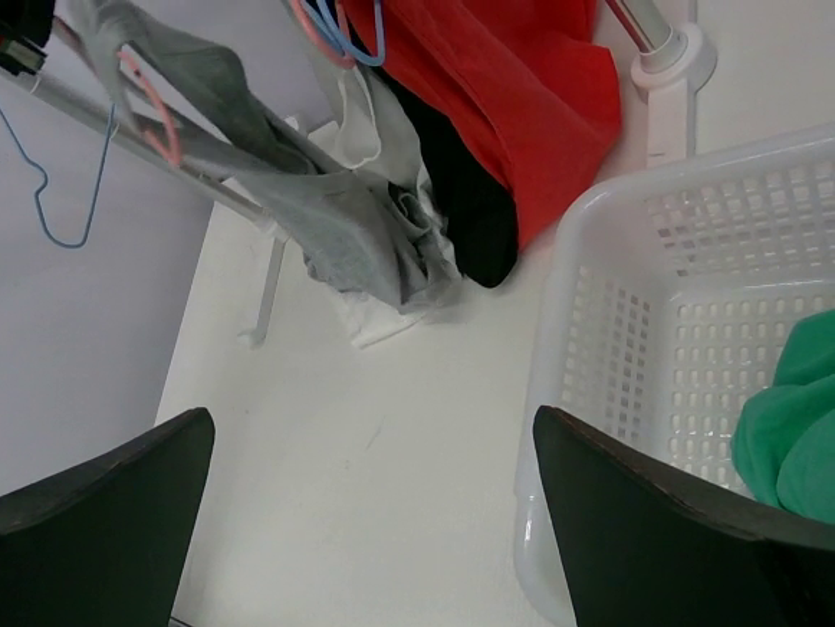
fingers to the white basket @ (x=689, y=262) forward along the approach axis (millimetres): 206
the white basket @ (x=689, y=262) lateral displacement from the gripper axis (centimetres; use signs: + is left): -21
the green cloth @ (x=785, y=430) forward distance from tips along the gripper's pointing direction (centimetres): 7
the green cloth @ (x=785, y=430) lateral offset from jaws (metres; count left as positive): -0.21
